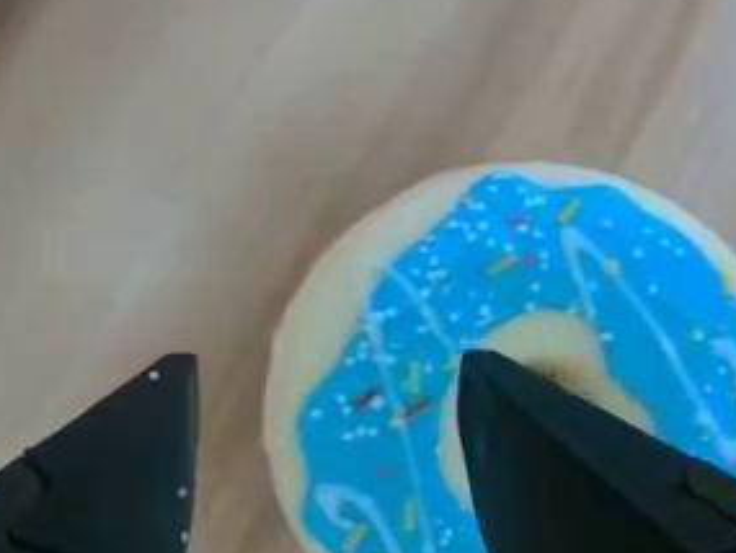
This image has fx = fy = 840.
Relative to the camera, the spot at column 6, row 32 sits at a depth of 0.14 m.
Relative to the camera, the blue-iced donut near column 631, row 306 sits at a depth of 0.12 m.
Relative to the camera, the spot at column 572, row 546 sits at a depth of 0.08 m.
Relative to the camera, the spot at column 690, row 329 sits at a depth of 0.12 m.
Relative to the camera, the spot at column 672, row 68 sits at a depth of 0.15 m.
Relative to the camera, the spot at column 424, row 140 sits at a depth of 0.15 m.
